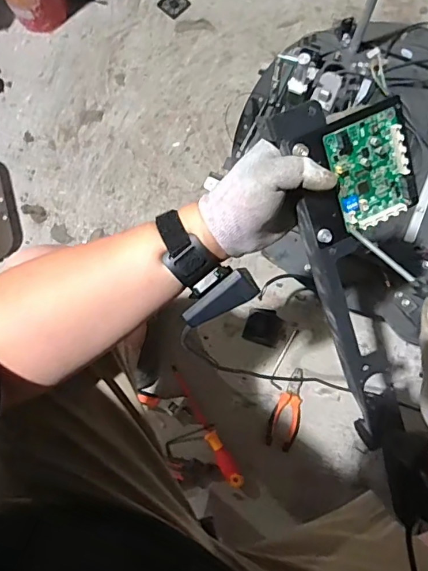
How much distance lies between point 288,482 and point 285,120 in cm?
76.6

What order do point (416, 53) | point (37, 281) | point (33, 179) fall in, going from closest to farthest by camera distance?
1. point (37, 281)
2. point (416, 53)
3. point (33, 179)

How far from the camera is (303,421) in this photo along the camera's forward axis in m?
0.927

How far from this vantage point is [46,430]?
1.319 ft

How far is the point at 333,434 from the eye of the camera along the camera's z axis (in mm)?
917

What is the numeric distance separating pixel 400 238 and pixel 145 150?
23.46 inches

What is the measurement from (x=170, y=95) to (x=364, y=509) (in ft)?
3.028

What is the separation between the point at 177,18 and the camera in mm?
1091

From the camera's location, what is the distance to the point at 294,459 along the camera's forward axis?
0.917m

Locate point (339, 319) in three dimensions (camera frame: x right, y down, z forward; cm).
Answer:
(12.3, 3.3, 44.8)

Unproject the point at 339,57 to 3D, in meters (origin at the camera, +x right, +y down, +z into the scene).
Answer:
(0.252, -0.456, 0.870)

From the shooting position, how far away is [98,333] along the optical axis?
383mm

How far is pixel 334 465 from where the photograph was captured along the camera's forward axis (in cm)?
90.8

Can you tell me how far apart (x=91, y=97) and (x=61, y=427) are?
0.892 m

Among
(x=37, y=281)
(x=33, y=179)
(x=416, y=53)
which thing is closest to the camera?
(x=37, y=281)

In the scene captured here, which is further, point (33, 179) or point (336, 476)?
point (33, 179)

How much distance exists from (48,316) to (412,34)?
0.911 m

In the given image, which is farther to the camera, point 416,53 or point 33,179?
point 33,179

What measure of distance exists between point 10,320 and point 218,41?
3.208 feet

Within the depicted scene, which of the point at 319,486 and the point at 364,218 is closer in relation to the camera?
the point at 364,218

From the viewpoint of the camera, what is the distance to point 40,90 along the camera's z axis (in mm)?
1078

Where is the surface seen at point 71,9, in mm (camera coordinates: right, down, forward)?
(-363, -704, 1113)

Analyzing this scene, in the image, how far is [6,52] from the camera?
3.609 feet
